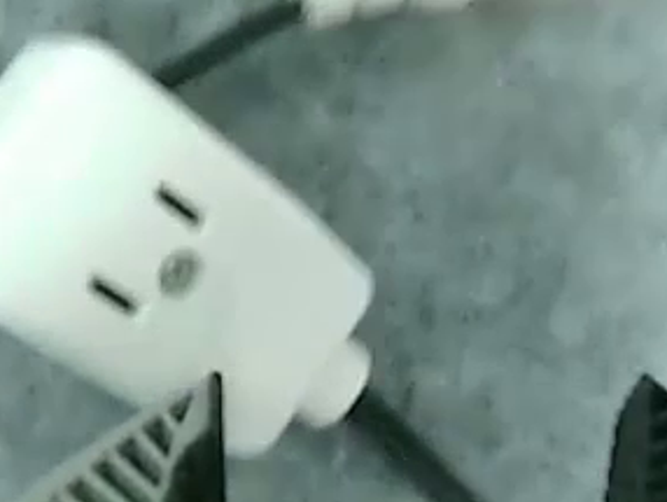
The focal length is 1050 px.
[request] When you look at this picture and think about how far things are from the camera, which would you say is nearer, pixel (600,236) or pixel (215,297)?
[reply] That's pixel (215,297).
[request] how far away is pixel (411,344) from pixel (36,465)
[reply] About 5.5 centimetres.
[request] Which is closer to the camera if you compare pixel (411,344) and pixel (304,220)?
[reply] Going with pixel (304,220).
